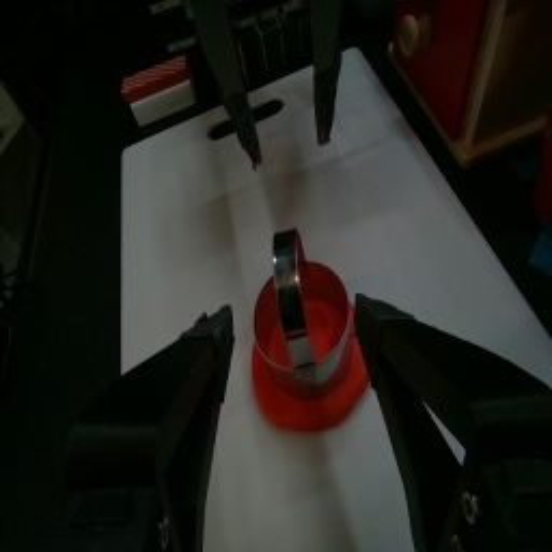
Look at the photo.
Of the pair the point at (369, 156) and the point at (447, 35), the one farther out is the point at (369, 156).
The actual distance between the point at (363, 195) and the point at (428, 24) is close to 0.104 meters.
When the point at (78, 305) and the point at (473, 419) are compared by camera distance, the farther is the point at (78, 305).
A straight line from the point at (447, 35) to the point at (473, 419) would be 0.237 meters long.
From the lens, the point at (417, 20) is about 0.249 meters away.
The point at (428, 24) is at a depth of 0.249 meters.
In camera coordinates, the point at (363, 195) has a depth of 0.266 meters.
